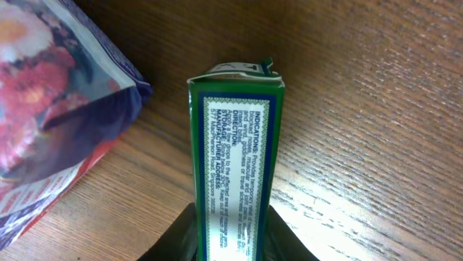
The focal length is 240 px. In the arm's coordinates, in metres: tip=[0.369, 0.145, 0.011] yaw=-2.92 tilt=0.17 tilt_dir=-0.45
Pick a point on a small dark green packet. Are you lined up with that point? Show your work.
Small dark green packet: at (236, 93)
Going straight down, the gripper lands at: (228, 216)
Gap right in the image ≈ 0.005 m
Gap up in the image ≈ 0.052 m
Image right, in the arm's axes = (cos(yaw), sin(yaw)) = (cos(-2.92), sin(-2.92)) = (-0.976, -0.220)
Image up, in the arm's axes = (-sin(yaw), cos(yaw)) = (0.220, -0.976)
Move = gap right × image right + gap up × image up = 0.005 × (-0.976, -0.220) + 0.052 × (0.220, -0.976) = (0.007, -0.052) m
Goal = tip + move = (0.369, 0.145) + (0.007, -0.052) = (0.376, 0.093) m
Length of the move = √(0.007² + (-0.052)²) = 0.052 m
Lined up (within 0.02 m)? 0.052 ≥ 0.02, so no
